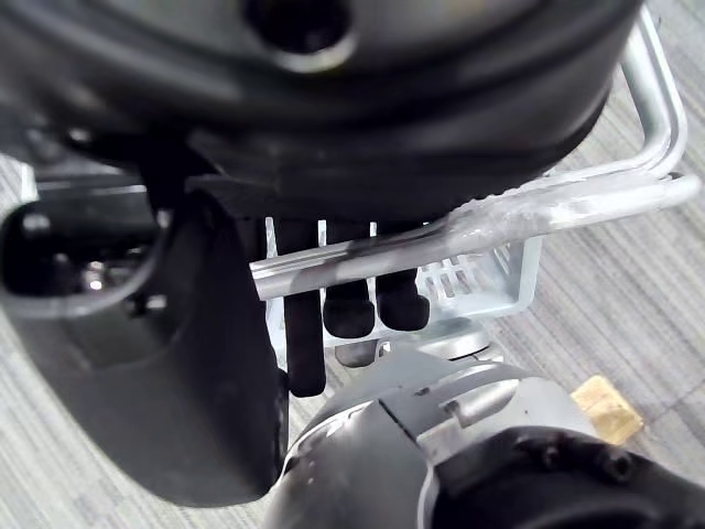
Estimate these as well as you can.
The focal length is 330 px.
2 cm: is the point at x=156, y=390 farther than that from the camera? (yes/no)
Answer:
Yes
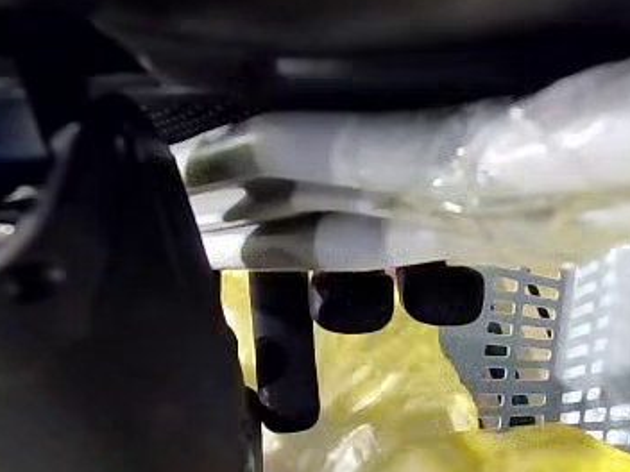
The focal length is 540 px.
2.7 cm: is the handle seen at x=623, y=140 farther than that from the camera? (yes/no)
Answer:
Yes
